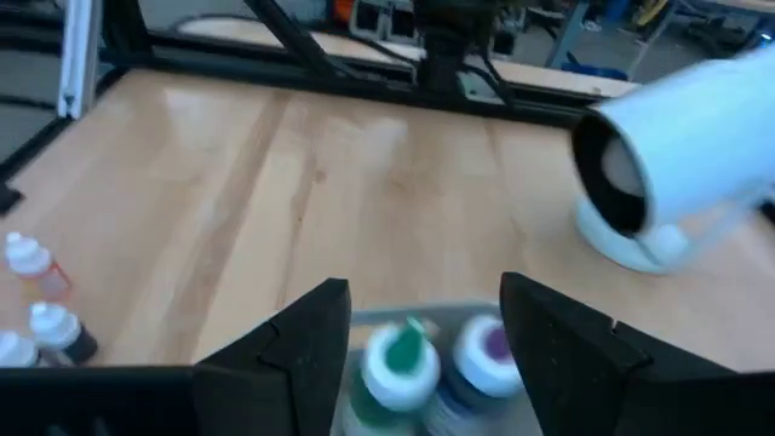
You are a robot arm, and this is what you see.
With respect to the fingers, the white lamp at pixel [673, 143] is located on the right.
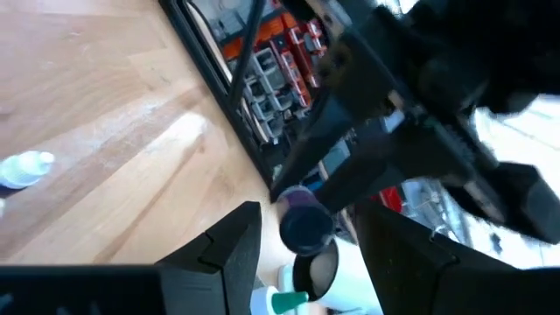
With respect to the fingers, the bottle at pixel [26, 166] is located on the left.
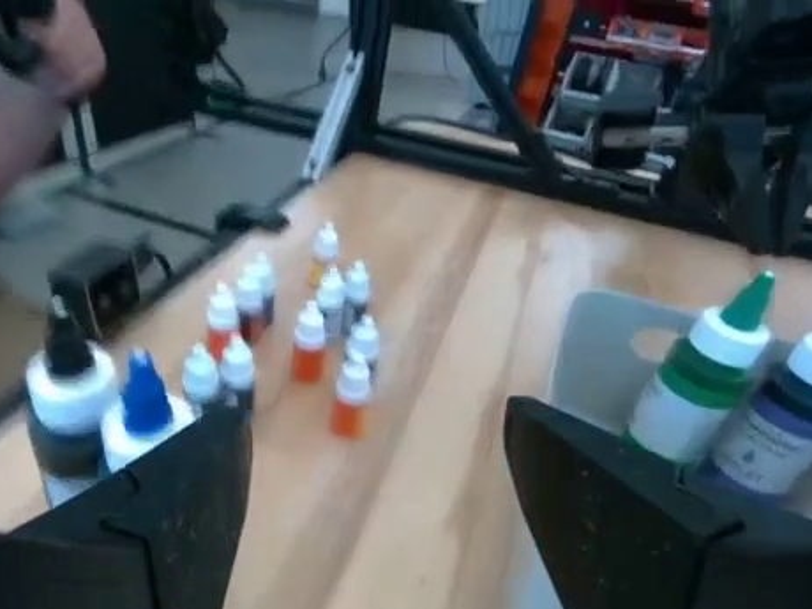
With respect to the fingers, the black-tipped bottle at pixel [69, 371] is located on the left.
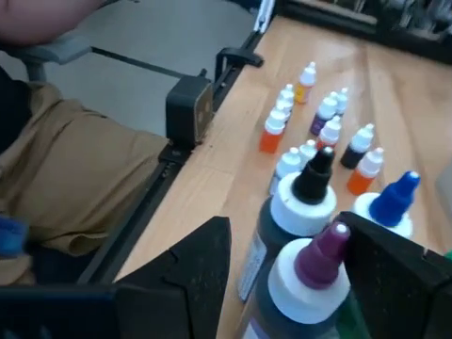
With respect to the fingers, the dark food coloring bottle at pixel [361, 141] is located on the right.
